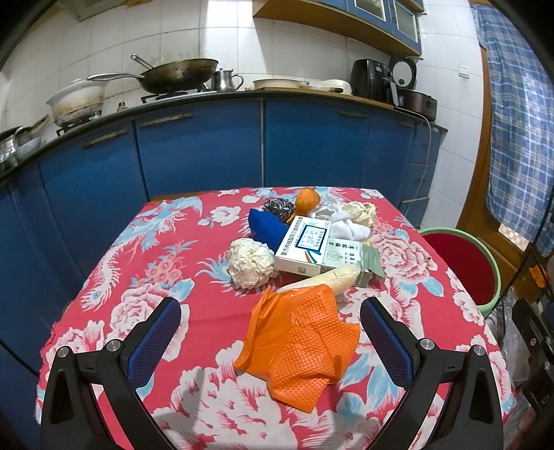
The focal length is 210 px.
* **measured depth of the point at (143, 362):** 6.3 cm.
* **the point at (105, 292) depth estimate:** 22.2 cm.
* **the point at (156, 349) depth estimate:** 7.5 cm.
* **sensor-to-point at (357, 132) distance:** 73.1 cm.
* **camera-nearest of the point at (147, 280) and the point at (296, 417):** The point at (296, 417).
